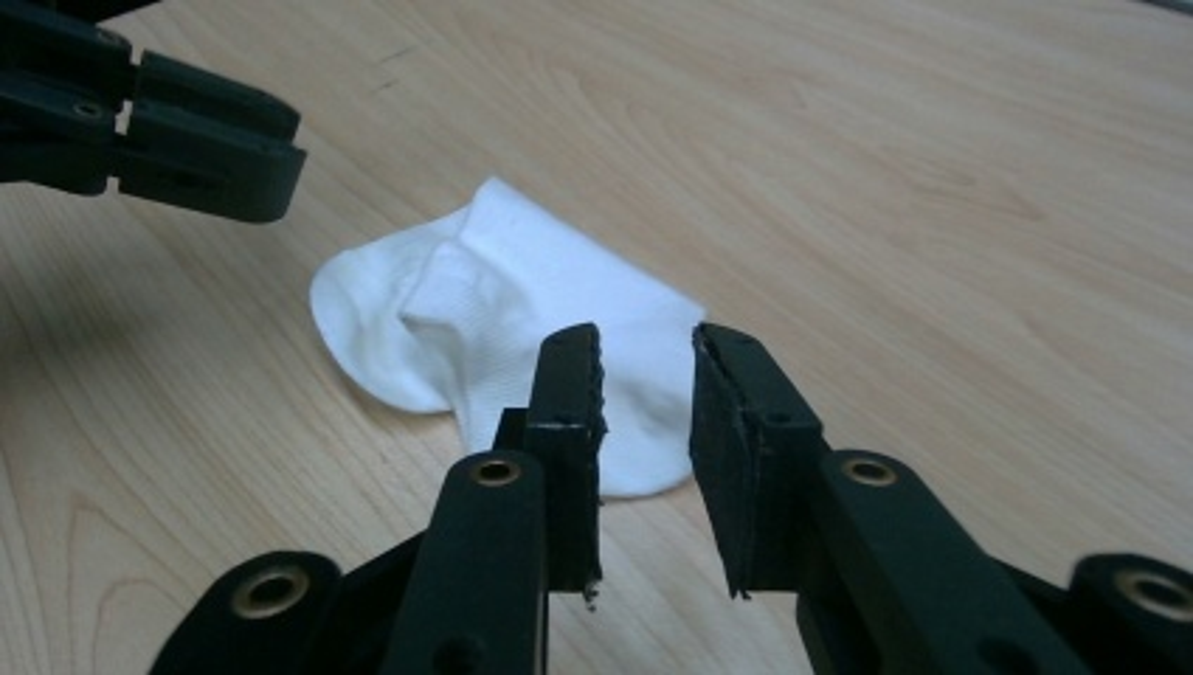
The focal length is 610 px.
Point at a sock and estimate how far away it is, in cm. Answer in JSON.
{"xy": [440, 302], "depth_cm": 15.8}
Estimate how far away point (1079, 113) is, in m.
0.245
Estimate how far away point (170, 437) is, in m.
0.171
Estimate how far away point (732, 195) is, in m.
0.223
